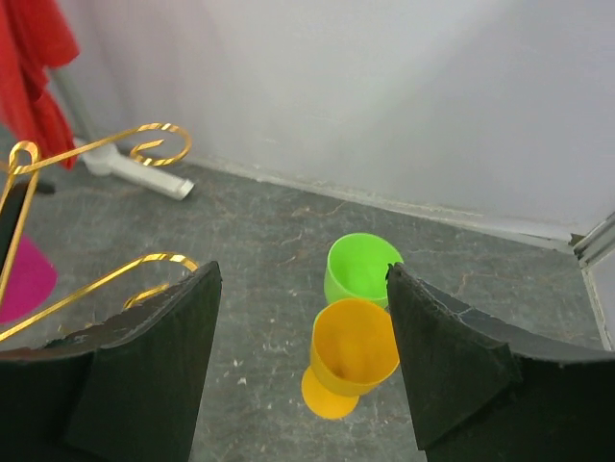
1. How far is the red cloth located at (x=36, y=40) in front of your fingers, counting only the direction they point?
0.287 m
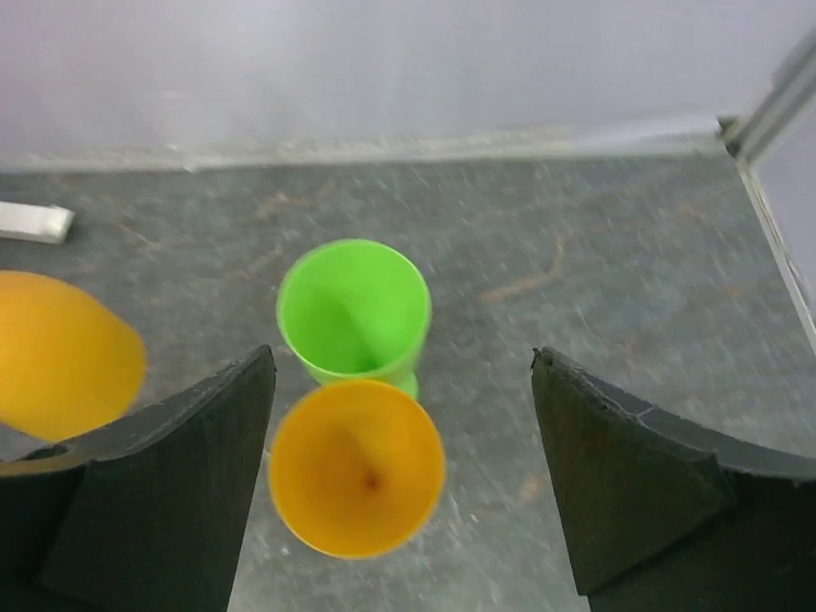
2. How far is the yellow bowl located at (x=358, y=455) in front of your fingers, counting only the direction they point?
0.046 m
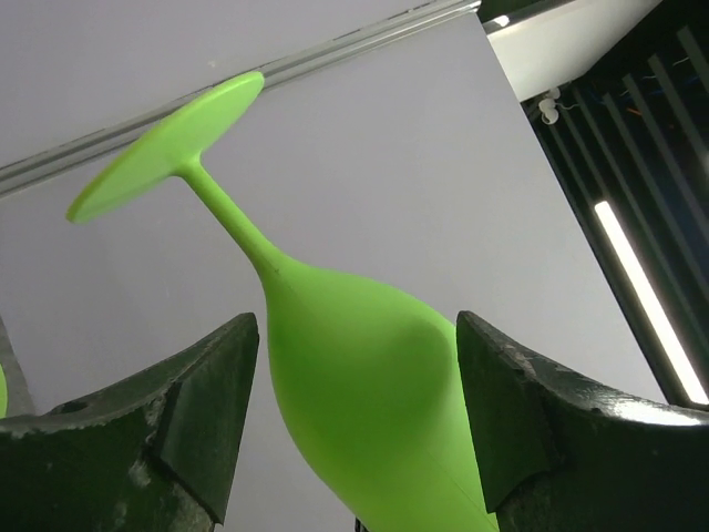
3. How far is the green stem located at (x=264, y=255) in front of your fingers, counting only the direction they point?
0.017 m
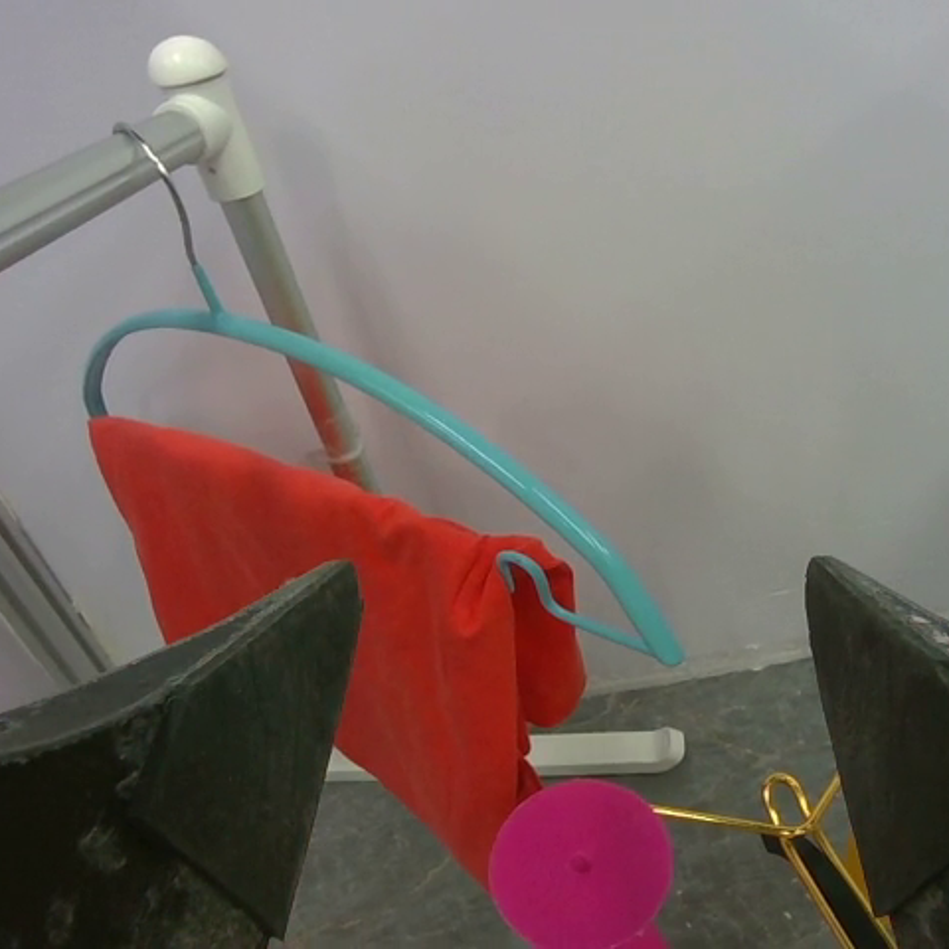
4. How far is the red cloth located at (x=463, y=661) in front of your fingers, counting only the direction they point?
0.064 m
